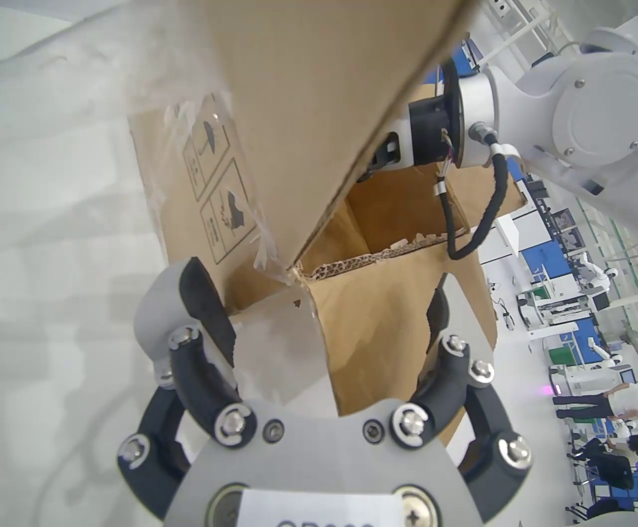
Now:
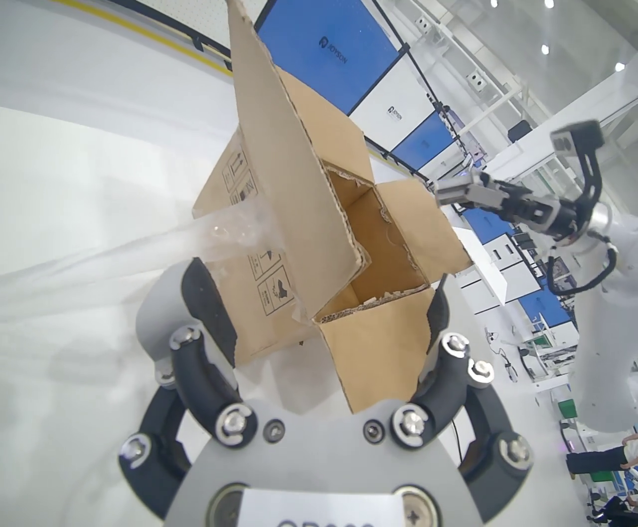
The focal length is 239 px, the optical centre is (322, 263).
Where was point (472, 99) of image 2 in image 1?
[493, 26]
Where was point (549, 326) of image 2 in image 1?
[550, 277]
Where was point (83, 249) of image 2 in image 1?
out of view
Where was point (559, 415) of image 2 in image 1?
[549, 361]
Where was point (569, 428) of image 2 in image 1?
[558, 374]
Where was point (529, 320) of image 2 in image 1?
[530, 271]
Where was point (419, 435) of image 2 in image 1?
on the gripper
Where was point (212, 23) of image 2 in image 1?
out of view
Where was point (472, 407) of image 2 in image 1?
on the gripper
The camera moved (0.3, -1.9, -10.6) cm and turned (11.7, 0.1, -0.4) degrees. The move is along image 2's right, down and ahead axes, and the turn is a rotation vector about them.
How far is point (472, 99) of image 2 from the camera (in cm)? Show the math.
Match in image 1: (493, 26)
Lens distortion: too large to triangulate
Estimated depth ≈ 482.5 cm
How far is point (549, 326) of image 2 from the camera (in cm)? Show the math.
Match in image 1: (550, 277)
Lens distortion: too large to triangulate
Estimated depth ≈ 373.4 cm
